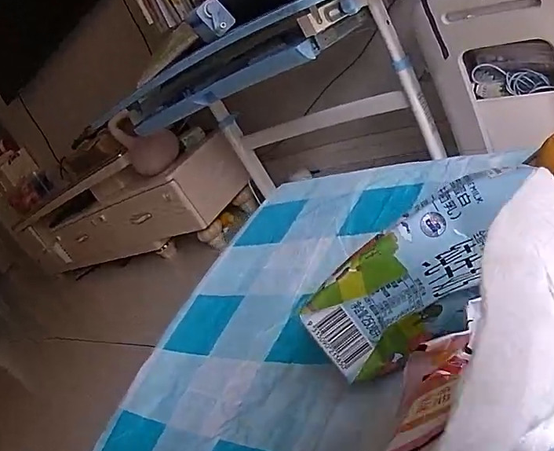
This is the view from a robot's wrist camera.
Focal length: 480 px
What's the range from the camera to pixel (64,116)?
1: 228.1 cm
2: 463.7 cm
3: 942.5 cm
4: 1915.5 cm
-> 1: 228.1 cm
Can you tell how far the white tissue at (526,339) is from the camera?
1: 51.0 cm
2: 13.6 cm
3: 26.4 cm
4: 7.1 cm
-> 4: 7.1 cm
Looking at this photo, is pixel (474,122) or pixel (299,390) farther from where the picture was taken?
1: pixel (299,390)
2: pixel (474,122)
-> 2: pixel (474,122)
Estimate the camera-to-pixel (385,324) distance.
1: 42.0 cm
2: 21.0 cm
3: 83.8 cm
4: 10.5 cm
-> 2: 21.0 cm
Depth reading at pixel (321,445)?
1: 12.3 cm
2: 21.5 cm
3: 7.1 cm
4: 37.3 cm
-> 2: 21.5 cm
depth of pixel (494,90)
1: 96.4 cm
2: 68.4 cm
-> 1: 96.4 cm
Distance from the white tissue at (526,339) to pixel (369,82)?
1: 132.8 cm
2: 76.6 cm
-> 1: 132.8 cm
